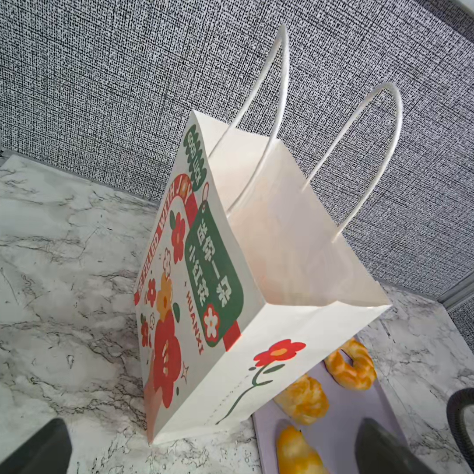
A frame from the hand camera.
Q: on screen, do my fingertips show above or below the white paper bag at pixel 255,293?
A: Below.
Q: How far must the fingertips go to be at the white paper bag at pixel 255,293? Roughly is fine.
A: 0.08 metres.
